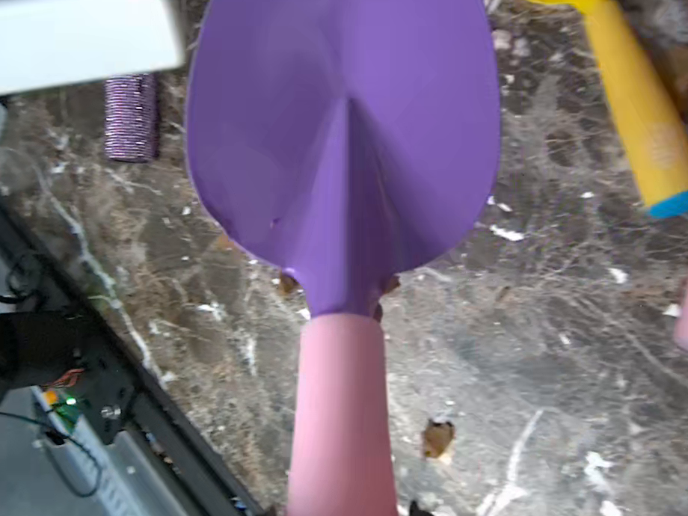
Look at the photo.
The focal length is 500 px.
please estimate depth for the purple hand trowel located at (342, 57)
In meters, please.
That's 0.116 meters.

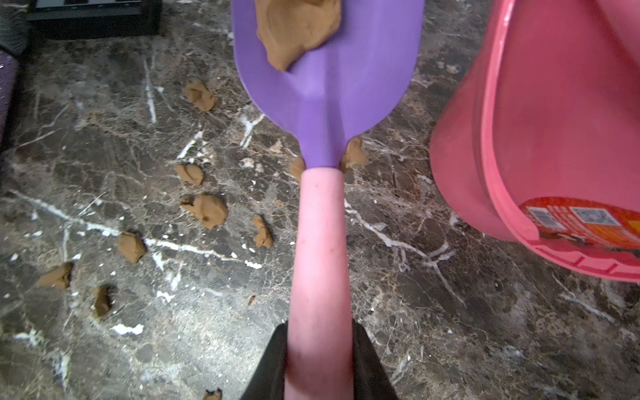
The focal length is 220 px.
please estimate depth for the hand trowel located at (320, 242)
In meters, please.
That's 0.079 meters.

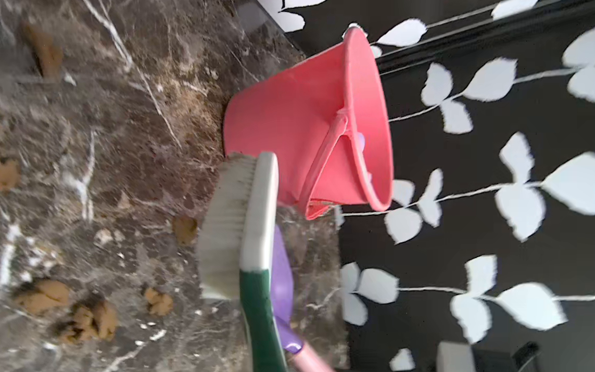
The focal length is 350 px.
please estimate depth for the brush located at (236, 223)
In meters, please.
That's 0.135 meters.

